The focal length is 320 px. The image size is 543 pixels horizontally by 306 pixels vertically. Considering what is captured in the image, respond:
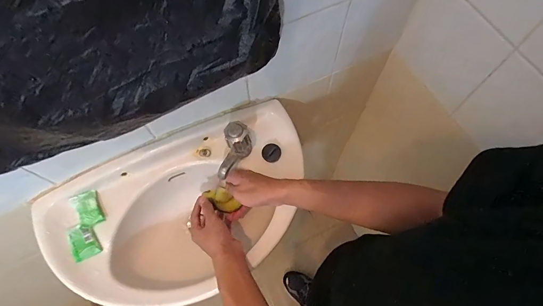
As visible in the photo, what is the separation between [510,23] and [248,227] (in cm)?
59.1

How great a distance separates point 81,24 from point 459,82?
24.60 inches

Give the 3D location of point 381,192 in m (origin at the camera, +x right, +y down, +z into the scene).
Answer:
(0.169, 0.060, 0.489)

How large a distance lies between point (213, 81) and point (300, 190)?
0.765ft

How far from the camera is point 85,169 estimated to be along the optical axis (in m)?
0.60

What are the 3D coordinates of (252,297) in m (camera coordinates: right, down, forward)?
(-0.029, 0.219, 0.480)

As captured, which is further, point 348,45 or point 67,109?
point 348,45

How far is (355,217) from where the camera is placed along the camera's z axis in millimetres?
510

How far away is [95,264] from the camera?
0.57m

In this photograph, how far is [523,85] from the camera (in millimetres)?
486

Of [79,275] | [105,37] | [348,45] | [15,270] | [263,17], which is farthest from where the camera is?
[15,270]

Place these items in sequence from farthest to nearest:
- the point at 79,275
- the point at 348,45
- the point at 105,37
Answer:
the point at 348,45
the point at 79,275
the point at 105,37

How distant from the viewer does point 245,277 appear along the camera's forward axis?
512 mm

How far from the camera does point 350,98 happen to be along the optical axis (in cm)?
90.4

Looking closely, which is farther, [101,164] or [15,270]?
[15,270]

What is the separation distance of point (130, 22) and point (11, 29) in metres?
0.10

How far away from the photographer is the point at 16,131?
36.5 cm

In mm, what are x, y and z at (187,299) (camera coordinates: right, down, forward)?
(-145, 253, 547)

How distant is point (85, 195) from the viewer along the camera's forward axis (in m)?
0.61

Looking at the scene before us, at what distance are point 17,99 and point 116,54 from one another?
0.11 meters

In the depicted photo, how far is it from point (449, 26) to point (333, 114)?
40.7 centimetres

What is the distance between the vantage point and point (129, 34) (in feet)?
1.12

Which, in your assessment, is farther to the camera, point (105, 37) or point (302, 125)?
point (302, 125)
